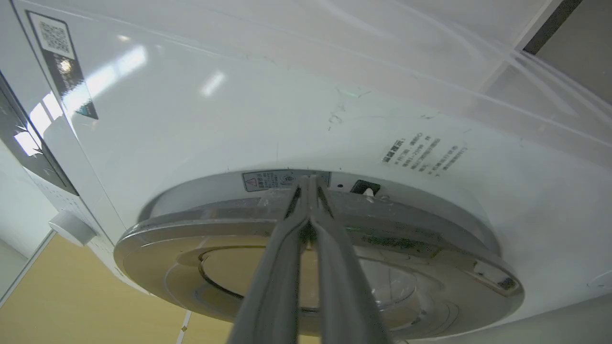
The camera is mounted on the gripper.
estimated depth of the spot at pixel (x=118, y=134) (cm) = 16.6
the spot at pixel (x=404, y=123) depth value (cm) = 14.1
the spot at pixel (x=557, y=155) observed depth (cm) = 15.2
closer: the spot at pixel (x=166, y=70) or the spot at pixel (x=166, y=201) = spot at pixel (x=166, y=70)
